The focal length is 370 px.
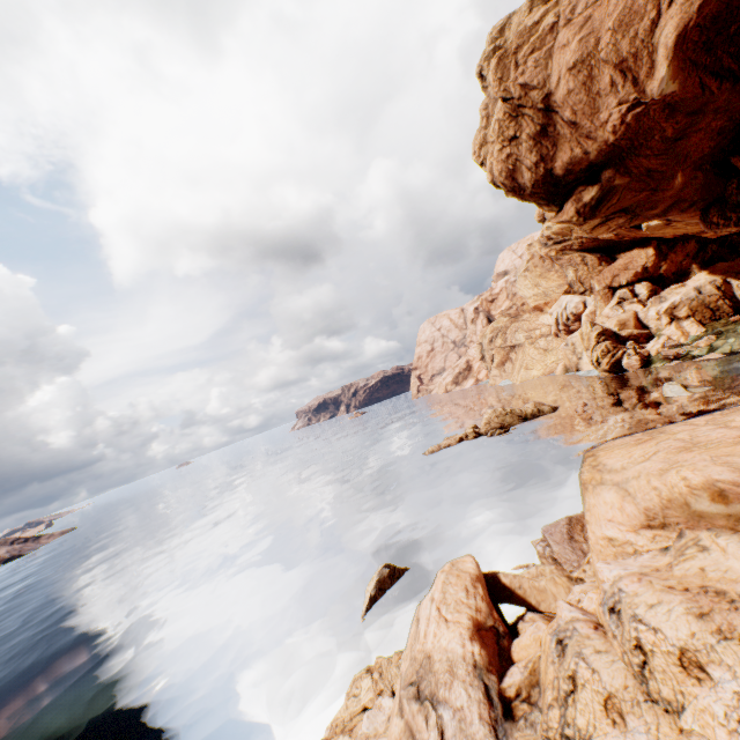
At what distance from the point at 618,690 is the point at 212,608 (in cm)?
2867

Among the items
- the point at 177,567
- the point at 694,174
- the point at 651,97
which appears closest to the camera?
the point at 651,97

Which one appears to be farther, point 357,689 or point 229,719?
point 229,719

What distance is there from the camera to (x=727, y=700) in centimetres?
397

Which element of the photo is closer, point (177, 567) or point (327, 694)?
point (327, 694)

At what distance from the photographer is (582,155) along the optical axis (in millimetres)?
27094

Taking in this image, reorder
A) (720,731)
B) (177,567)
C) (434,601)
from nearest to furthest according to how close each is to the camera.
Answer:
1. (720,731)
2. (434,601)
3. (177,567)

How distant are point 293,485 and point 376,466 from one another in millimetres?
16919

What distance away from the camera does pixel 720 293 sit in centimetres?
4809

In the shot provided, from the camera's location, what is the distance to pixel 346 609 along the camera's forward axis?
20016 mm

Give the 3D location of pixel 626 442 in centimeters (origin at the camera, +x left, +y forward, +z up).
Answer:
(-531, 768, -150)

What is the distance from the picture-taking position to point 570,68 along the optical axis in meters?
24.7

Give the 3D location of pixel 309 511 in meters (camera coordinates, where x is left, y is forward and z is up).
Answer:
(6.79, 41.38, -15.84)

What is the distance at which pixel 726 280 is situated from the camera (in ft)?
162

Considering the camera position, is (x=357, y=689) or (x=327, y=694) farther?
(x=327, y=694)

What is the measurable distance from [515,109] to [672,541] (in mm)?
34206

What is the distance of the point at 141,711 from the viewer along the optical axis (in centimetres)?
1791

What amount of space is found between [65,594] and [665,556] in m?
61.7

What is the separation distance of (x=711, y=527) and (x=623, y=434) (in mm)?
29020

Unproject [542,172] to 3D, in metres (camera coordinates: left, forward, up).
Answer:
(-14.07, 30.12, 16.05)

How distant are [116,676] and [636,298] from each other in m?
72.1

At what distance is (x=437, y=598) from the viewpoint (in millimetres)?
8289

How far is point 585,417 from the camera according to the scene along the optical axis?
3794 cm
